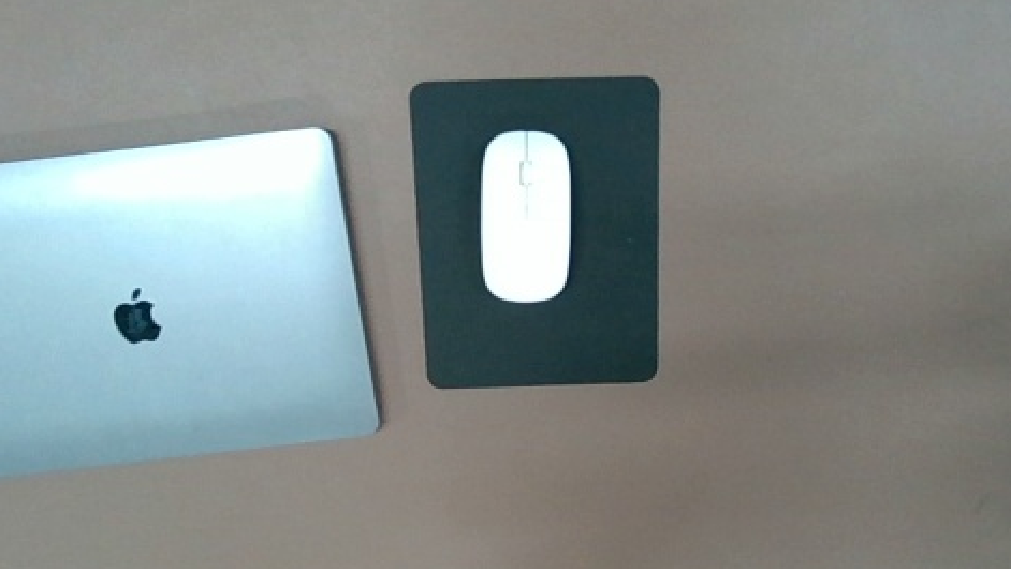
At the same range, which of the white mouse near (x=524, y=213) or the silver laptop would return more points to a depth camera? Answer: The silver laptop
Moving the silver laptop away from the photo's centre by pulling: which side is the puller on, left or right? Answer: Left
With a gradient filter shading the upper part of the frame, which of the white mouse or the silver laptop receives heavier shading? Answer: The white mouse
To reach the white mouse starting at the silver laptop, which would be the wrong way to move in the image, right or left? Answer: Left
